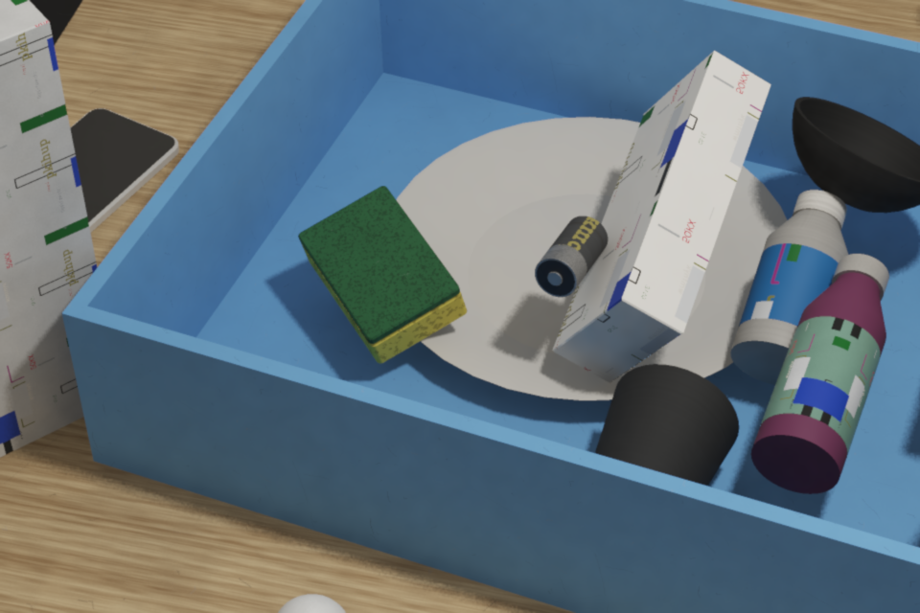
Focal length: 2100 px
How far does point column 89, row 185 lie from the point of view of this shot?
~1.38m
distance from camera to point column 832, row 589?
~1.04m
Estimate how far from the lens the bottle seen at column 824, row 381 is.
~1.12m
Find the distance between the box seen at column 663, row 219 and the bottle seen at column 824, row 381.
~0.13m
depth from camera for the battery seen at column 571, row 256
~1.19m
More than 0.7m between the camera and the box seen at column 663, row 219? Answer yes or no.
yes
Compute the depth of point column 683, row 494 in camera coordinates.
~1.03m
